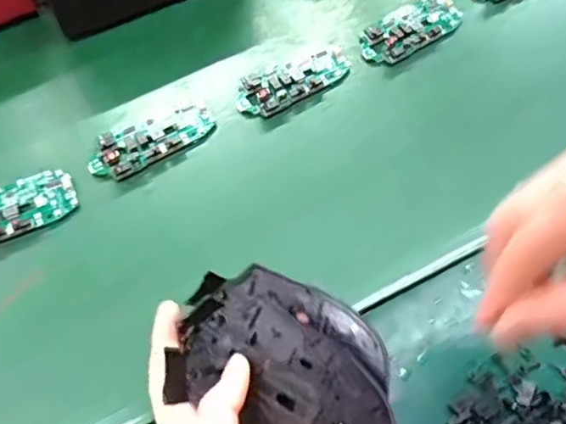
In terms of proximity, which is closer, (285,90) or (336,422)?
(336,422)

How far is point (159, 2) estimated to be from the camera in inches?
20.15

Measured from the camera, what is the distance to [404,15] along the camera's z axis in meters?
0.49

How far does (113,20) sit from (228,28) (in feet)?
0.35

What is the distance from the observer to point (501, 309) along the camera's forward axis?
246 mm

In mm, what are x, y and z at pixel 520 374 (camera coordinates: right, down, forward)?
(137, 94, 326)

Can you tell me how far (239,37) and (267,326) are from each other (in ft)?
1.16

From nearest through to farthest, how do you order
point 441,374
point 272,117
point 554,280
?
point 554,280 < point 441,374 < point 272,117

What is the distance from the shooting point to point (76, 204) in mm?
406

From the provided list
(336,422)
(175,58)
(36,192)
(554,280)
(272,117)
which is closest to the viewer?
(554,280)

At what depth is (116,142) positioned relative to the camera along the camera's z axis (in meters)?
0.42

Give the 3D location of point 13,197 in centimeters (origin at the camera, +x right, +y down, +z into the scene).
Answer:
(-19.3, -1.1, 40.6)

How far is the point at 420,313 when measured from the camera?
1.140 ft

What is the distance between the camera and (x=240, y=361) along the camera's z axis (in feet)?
0.92

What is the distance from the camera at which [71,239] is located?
0.41 m

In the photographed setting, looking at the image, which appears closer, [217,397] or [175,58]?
[217,397]

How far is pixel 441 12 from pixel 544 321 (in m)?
0.34

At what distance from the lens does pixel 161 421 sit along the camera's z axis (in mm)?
288

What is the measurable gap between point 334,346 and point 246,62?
0.29 metres

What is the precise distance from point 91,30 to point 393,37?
26.6 cm

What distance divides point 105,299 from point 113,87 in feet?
0.78

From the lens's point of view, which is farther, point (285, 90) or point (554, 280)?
point (285, 90)

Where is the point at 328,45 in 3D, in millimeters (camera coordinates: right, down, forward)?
(39, -141, 477)
